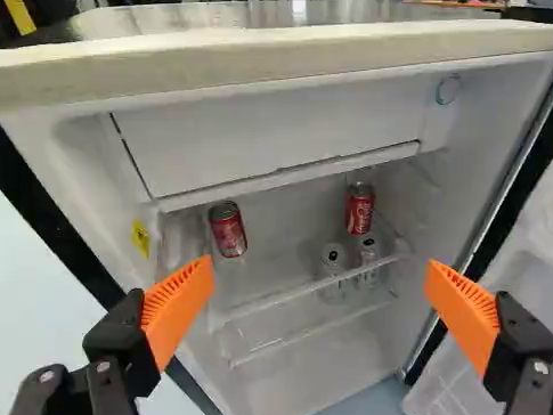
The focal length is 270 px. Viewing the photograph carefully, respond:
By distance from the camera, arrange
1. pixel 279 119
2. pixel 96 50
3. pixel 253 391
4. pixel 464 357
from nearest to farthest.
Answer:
pixel 96 50, pixel 279 119, pixel 464 357, pixel 253 391

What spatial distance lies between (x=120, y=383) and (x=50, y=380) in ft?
0.089

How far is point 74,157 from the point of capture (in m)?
0.192

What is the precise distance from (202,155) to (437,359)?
49.2 cm

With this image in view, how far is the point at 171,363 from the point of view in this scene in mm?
353

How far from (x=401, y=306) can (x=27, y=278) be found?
4.090 feet

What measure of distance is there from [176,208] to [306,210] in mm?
436

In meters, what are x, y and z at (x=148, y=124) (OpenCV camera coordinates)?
(-0.106, -0.070, 0.249)

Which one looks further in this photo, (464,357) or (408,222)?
(408,222)

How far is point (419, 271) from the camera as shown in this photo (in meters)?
0.507

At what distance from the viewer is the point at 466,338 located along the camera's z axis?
4.70 inches

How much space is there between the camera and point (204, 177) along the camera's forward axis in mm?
294

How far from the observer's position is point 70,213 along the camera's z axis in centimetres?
19.8

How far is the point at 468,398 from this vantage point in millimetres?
391

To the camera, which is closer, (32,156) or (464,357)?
(32,156)

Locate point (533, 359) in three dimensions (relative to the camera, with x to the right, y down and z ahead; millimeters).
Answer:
(101, 61, 90)

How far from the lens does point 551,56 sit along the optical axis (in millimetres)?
204

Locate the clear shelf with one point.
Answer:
(310, 289)
